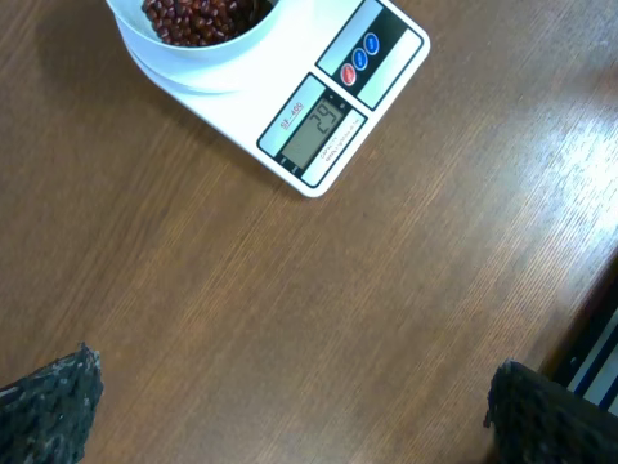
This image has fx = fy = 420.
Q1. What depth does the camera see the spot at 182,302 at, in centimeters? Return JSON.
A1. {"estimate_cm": 32.3}

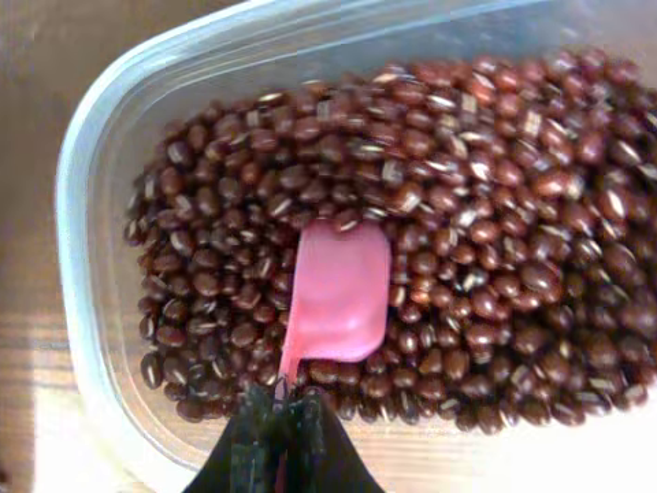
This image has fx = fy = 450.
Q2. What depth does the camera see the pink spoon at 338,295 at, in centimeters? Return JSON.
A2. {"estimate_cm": 11.2}

